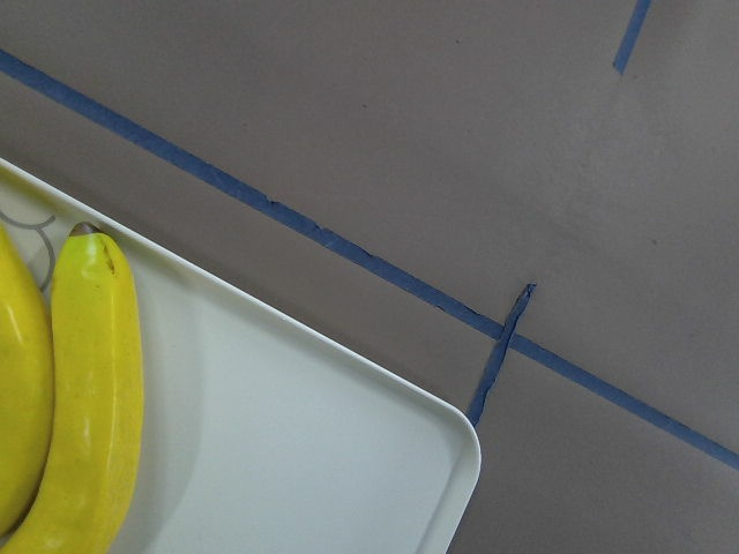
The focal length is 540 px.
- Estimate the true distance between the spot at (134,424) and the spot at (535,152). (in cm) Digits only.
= 28.4
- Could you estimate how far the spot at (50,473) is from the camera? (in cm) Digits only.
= 23.7
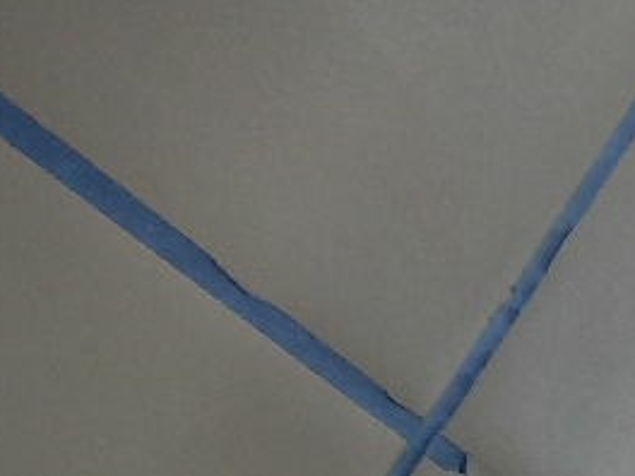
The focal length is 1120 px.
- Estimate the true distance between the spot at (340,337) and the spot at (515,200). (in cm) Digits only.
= 8.7
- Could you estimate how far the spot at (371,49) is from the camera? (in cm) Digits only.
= 38.1
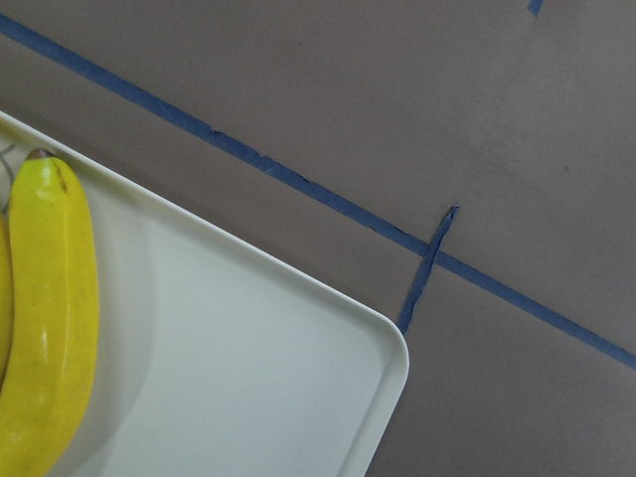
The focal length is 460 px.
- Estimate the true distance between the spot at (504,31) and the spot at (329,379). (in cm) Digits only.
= 28.1
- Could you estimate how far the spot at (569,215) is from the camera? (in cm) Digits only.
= 35.4
